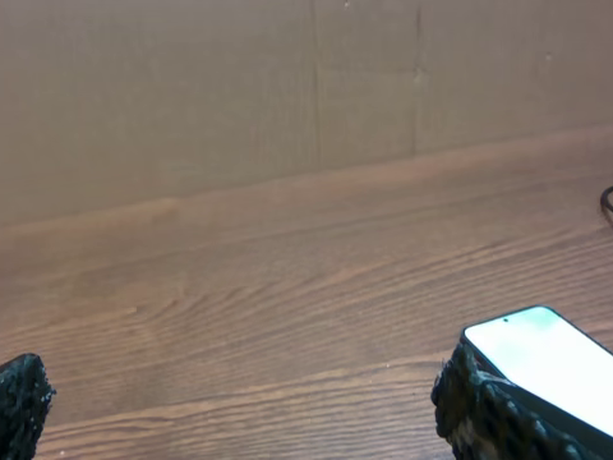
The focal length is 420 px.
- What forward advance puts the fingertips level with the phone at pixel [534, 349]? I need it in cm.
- 15.0 centimeters
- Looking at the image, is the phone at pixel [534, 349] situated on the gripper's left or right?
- Right
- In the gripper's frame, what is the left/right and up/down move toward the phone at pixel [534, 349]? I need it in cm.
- Right: 19.7 centimeters, down: 12.7 centimeters
